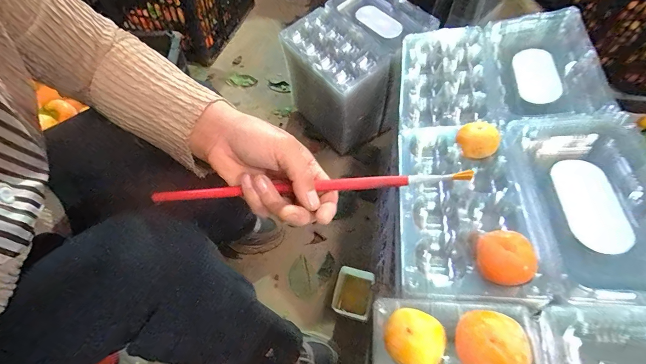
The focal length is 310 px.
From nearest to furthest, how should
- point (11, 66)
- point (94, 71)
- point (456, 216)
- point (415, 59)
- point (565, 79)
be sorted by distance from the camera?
1. point (11, 66)
2. point (94, 71)
3. point (456, 216)
4. point (565, 79)
5. point (415, 59)

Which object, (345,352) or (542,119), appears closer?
(542,119)

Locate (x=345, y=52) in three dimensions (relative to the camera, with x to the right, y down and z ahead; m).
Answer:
(0.053, -0.312, 0.759)

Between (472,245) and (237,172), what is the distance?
26.8cm

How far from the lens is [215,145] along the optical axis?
0.264 meters

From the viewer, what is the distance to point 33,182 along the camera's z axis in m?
0.261

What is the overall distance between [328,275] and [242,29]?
106.5 centimetres

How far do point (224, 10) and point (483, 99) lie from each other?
1.012 meters

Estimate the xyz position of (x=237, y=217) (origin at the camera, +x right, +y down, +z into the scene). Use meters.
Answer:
(-0.199, 0.083, 0.713)

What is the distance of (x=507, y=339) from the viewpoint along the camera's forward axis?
0.251m

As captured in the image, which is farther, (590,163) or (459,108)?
(459,108)

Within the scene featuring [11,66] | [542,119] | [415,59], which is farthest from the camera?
[415,59]

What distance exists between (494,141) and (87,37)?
1.587 ft

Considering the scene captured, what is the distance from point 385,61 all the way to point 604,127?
1.446 feet

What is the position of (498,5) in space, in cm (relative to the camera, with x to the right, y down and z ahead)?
(73.5, -73.7, 133.2)

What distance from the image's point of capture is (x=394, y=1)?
80.2cm

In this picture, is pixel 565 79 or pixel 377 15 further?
pixel 377 15

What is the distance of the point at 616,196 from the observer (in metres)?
0.397

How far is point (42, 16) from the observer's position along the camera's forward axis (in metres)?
0.250

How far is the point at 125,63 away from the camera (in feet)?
1.016

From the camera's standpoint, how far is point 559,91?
515mm

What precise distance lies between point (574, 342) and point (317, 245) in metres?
0.545

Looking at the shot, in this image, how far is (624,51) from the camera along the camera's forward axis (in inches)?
45.85
